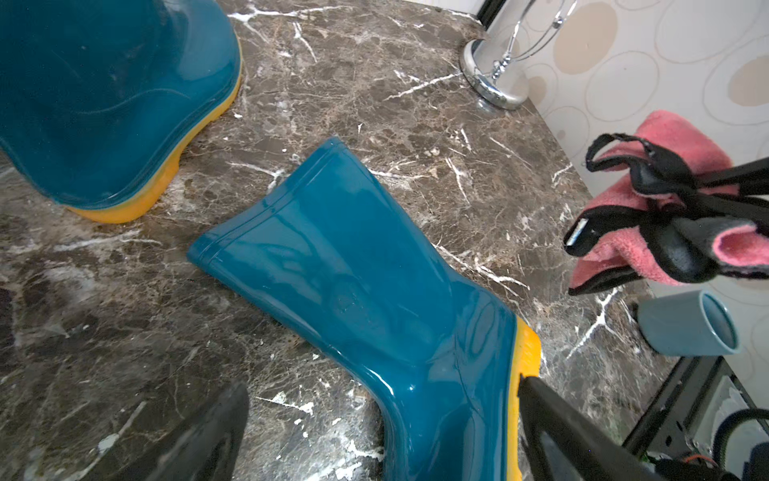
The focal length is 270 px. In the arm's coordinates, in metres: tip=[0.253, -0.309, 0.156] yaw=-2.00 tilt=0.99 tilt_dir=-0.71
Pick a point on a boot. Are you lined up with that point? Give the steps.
Boot: pixel (374, 283)
Spot straight below the gripper: (310, 388)
Error right in the image ≈ 0.044 m
Error up in the image ≈ 0.079 m
Image right, in the arm's axes = (cos(yaw), sin(yaw)) = (cos(-2.00), sin(-2.00)) = (-0.416, -0.909)
Image up, in the arm's axes = (-sin(yaw), cos(yaw)) = (0.909, -0.416)
Move = error right × image right + error up × image up = 0.044 × (-0.416, -0.909) + 0.079 × (0.909, -0.416) = (0.054, -0.073) m
New position = tip + move = (0.253, -0.309) + (0.054, -0.073) = (0.307, -0.382) m
Length of the move = √(0.054² + (-0.073)²) = 0.091 m
Lined up (within 0.02 m)? 0.091 ≥ 0.02, so no
